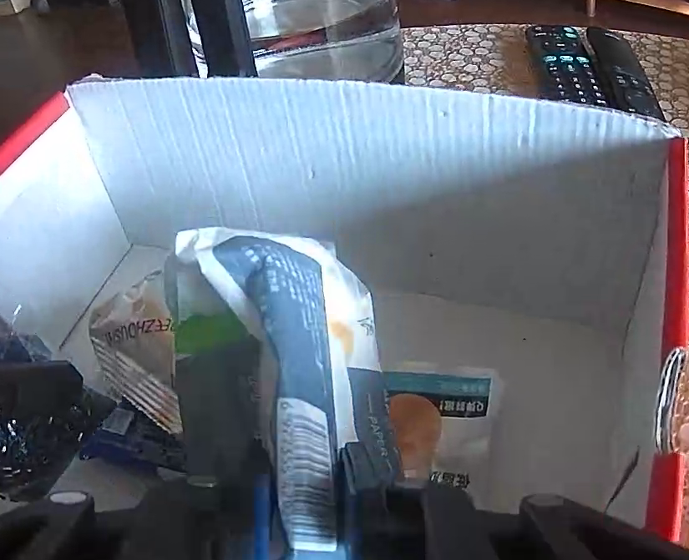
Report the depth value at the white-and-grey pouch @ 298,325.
It's about 5.2 inches away.
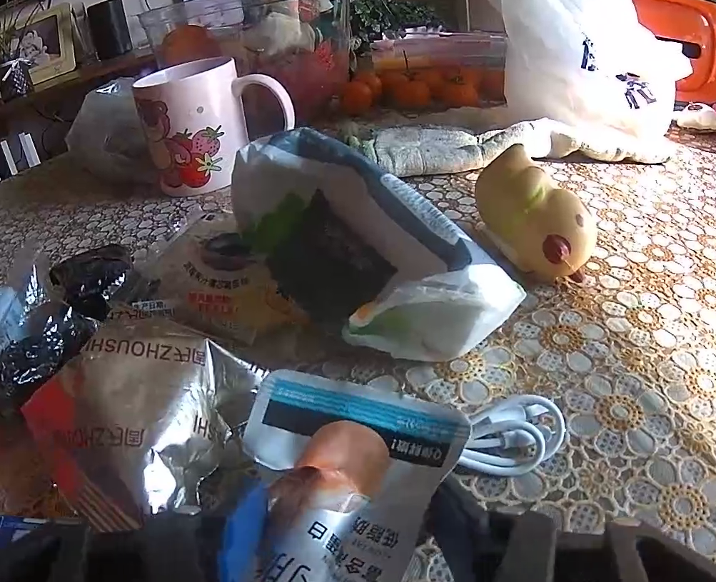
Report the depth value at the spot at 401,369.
It's about 8.5 inches away.
